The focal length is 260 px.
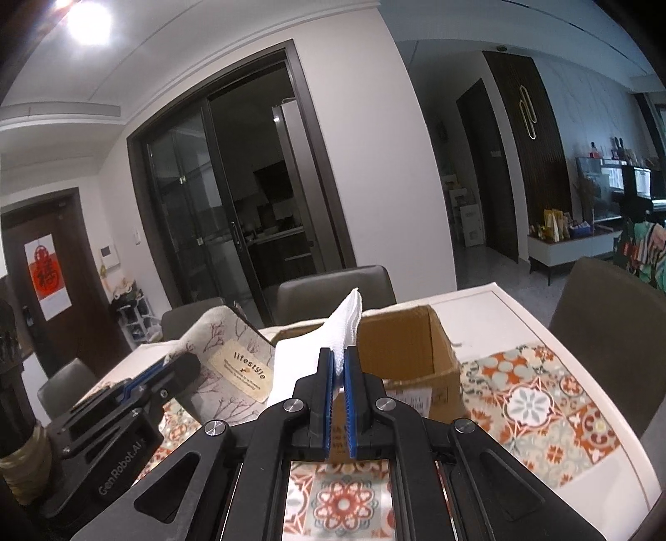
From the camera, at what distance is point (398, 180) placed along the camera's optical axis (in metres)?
1.31

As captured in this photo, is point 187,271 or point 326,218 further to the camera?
point 187,271

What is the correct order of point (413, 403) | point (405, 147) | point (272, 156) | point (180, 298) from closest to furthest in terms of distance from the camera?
point (413, 403) < point (405, 147) < point (180, 298) < point (272, 156)

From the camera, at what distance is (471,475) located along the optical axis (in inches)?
1.78

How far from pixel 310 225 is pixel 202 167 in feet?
2.99

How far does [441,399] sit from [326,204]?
1400mm

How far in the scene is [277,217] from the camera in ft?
12.22

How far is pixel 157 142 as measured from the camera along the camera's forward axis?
144.8 centimetres

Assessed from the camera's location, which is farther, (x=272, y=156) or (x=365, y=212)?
(x=272, y=156)

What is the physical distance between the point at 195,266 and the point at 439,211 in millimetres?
1786

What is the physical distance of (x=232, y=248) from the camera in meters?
1.72

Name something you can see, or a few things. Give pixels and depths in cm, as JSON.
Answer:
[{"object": "floral-tiled tablecloth", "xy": [537, 408], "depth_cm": 25.5}, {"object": "beige branch-print fabric pouch", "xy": [233, 354], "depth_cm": 17.0}, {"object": "open brown cardboard box", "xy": [412, 346], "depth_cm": 36.3}]

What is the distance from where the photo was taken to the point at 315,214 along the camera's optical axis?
1623mm

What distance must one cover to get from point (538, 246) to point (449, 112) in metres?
2.32

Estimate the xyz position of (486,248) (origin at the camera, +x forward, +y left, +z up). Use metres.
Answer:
(3.071, -2.050, 0.525)

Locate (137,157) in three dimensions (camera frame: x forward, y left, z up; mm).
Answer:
(1435, 1637, 1063)

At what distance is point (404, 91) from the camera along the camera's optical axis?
43.60 inches

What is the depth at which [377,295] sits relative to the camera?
0.73 m
